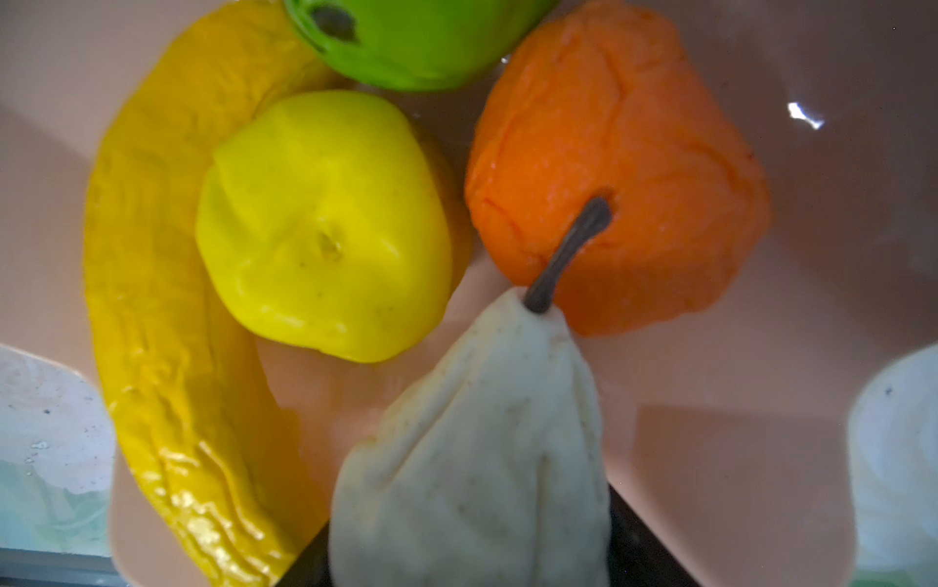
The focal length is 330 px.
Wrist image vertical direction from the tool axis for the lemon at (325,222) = up
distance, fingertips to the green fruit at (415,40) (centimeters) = 10.3
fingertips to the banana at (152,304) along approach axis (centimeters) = 0.8
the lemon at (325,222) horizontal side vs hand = left
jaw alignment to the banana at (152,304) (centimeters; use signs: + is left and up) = [7.8, 5.2]
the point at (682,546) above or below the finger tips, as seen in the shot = below
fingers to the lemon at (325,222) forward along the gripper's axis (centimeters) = 0.9
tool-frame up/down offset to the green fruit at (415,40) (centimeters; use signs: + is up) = 10.1
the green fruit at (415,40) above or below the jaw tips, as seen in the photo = above
